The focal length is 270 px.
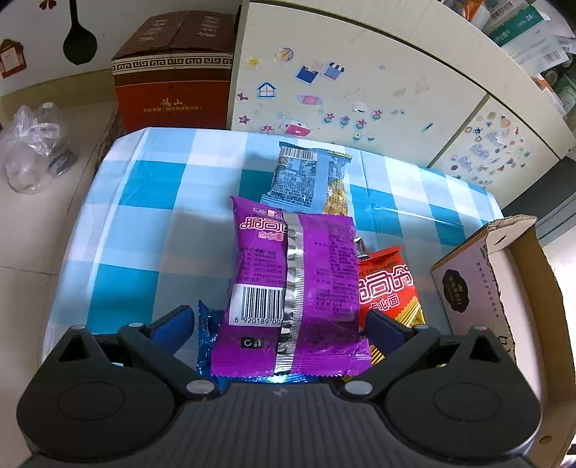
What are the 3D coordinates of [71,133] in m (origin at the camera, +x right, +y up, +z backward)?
(-0.604, 0.330, -0.548)

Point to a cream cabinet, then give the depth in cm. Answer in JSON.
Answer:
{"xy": [360, 90], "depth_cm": 22.1}

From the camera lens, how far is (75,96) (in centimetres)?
56.7

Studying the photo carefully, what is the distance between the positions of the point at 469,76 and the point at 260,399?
1.039ft

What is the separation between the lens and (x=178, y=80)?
356 mm

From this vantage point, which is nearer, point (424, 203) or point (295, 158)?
point (295, 158)

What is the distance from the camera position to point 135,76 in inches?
12.85

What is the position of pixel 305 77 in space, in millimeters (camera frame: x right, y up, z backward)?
(23, 157, -212)

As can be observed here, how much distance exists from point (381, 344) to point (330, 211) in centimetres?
10.8

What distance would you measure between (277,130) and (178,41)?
26.4 cm

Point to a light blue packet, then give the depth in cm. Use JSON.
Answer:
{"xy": [310, 176], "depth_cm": 20.5}

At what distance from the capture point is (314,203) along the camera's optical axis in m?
0.19

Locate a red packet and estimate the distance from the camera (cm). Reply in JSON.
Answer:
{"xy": [389, 284], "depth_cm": 18.6}

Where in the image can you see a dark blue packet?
[209, 331]

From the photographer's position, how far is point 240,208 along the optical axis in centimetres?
16.4

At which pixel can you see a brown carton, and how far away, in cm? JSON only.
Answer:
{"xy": [173, 72], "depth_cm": 33.9}

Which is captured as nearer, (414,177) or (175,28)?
(414,177)

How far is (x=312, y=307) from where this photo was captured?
0.13 meters

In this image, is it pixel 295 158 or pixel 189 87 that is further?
pixel 189 87

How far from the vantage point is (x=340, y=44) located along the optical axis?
17.8 cm

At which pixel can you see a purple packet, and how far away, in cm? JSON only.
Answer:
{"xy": [292, 288], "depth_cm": 13.5}

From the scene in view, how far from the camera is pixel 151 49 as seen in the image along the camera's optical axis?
29.7 centimetres

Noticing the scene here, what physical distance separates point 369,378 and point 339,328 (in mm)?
68
